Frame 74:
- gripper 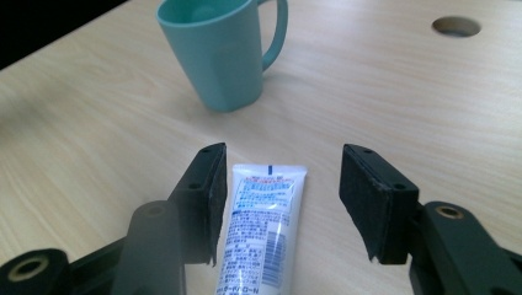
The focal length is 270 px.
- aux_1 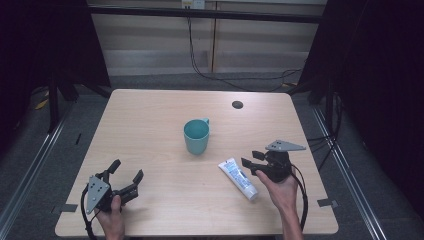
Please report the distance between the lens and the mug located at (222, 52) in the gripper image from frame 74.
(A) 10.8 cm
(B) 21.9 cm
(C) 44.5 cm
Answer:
B
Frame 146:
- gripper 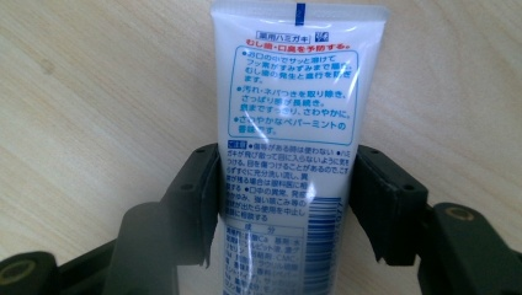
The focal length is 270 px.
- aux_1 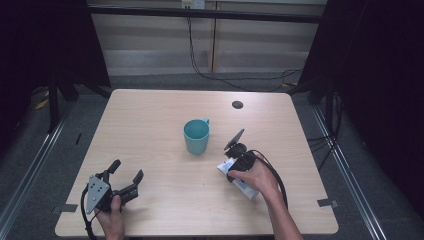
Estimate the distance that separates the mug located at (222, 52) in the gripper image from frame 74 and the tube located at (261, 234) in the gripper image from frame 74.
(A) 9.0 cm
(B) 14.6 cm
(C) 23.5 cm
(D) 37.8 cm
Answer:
B
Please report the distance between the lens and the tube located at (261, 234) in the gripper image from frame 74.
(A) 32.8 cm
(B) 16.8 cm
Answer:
B
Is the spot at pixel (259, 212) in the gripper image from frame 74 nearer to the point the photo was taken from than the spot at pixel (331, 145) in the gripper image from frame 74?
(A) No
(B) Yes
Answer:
B
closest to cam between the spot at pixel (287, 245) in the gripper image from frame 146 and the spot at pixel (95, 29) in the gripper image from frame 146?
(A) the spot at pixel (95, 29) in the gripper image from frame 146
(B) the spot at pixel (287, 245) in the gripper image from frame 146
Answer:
B
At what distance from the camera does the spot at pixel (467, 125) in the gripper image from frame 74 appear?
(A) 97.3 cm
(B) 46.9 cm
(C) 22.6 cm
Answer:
C
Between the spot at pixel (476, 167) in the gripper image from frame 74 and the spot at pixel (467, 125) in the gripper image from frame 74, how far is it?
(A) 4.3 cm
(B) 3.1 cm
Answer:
A
